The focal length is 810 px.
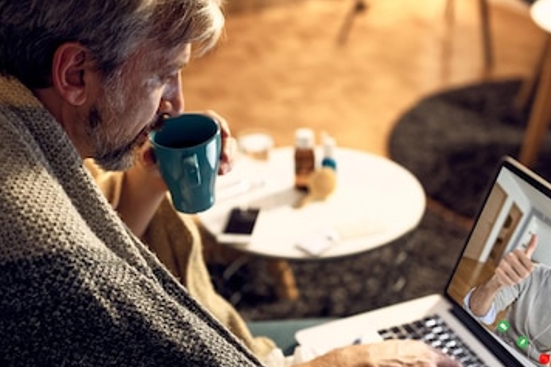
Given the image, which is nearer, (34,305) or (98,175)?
(34,305)

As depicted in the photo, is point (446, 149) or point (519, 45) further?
point (519, 45)

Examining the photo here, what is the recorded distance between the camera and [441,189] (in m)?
2.70

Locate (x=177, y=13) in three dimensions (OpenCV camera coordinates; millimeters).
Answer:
(-108, -186, 899)

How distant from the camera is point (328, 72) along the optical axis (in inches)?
148

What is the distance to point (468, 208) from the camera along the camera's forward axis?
102 inches

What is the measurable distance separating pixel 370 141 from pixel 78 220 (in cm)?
238

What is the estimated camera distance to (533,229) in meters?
1.14

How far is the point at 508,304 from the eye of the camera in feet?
3.80

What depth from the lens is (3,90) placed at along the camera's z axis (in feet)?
2.82

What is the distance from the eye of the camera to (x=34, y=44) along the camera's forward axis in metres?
0.85

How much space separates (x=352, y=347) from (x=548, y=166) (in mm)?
1999

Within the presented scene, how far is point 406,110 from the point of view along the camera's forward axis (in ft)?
10.9

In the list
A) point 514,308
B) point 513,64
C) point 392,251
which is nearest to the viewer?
point 514,308

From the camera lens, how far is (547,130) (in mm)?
3075

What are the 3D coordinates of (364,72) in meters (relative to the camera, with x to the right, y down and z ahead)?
(0.41, -0.51, 3.75)

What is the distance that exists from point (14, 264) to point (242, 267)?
1.65 m

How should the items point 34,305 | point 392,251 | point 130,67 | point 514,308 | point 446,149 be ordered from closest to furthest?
point 34,305
point 130,67
point 514,308
point 392,251
point 446,149

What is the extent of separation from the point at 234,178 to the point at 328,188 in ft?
0.77

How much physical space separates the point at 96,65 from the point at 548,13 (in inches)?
83.2

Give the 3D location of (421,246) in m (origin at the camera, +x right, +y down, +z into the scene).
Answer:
(0.44, 0.19, 2.42)

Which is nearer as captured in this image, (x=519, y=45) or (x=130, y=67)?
(x=130, y=67)

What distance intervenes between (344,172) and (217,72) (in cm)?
190
